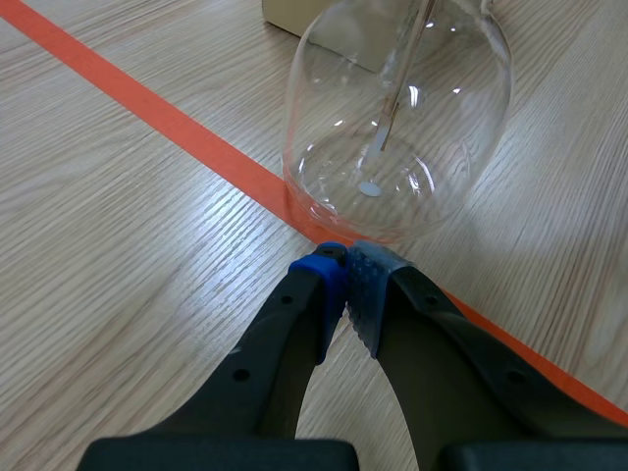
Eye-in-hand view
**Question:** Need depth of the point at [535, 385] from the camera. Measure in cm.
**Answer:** 6.5 cm

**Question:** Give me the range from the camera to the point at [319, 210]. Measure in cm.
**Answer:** 19.4 cm

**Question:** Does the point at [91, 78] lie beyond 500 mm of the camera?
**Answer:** no

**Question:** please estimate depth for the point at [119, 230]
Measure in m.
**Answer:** 0.179 m

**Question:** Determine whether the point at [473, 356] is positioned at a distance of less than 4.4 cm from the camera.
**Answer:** no

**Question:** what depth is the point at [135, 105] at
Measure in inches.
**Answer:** 8.7 in

